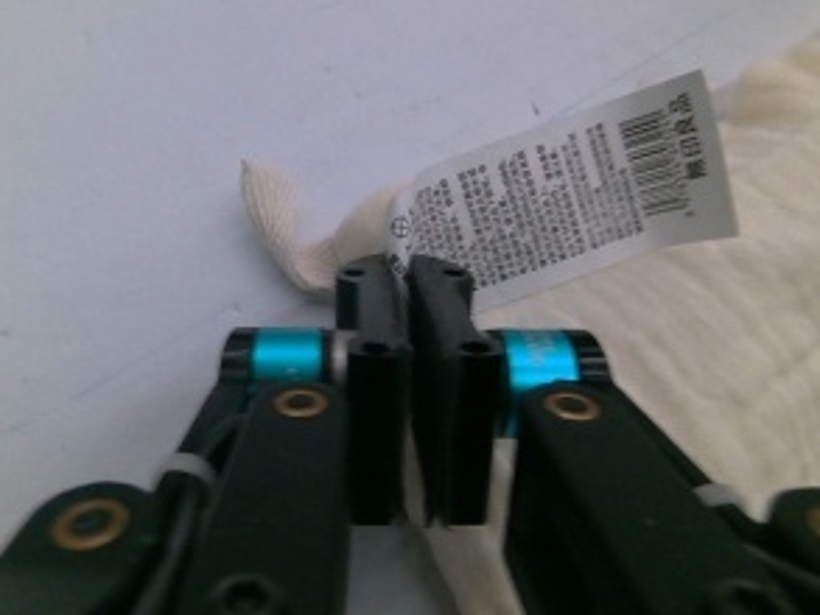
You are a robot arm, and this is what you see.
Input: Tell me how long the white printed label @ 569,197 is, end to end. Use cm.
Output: close to 6 cm
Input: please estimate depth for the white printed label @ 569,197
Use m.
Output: The camera is 0.11 m from the white printed label @ 569,197.
